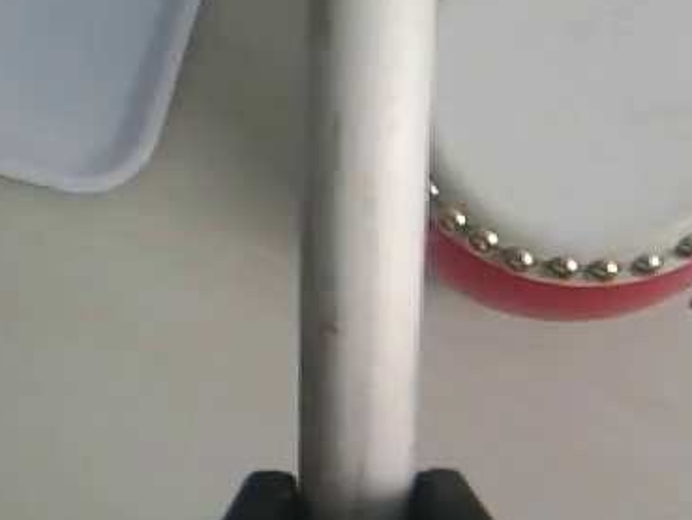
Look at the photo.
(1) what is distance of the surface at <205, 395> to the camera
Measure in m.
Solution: 0.364 meters
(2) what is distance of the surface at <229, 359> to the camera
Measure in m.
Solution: 0.365 meters
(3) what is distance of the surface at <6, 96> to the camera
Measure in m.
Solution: 0.383 meters
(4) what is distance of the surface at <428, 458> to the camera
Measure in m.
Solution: 0.355 meters
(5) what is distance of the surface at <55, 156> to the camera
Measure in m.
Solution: 0.379 meters
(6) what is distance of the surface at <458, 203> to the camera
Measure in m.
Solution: 0.260 meters
